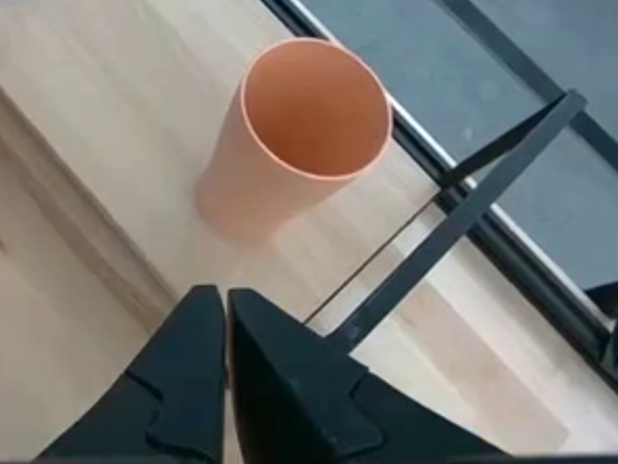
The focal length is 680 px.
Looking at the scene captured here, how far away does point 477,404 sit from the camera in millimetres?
508

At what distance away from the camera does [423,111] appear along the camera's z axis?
1.673 meters

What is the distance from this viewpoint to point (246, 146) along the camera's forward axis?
1.058 feet

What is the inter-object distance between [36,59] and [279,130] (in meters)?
0.173

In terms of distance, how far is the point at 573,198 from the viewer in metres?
1.737

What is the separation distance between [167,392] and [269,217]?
0.310 m

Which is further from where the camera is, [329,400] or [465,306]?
[465,306]

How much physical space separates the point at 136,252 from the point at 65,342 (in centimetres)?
7.4

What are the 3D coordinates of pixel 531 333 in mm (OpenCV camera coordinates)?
(159, 74, 543)

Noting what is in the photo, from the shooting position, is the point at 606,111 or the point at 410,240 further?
the point at 606,111

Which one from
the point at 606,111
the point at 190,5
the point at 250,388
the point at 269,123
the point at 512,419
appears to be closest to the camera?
the point at 250,388

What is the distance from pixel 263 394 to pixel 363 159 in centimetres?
26.8

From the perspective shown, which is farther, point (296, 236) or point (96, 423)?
point (296, 236)

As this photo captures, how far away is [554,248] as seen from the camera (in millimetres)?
1666

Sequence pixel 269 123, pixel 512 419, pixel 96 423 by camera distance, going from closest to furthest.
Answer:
pixel 96 423, pixel 269 123, pixel 512 419

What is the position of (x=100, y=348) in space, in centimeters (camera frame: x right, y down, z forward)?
(-13.2, 7.5, 42.0)

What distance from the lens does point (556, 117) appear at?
14.62 inches

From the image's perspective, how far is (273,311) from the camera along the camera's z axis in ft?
0.320

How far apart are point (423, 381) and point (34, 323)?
268 millimetres

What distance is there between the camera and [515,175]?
349 millimetres

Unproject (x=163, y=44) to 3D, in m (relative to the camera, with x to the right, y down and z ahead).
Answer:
(-0.100, -0.130, 0.455)

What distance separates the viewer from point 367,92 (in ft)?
1.138

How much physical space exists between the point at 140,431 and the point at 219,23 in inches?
17.76
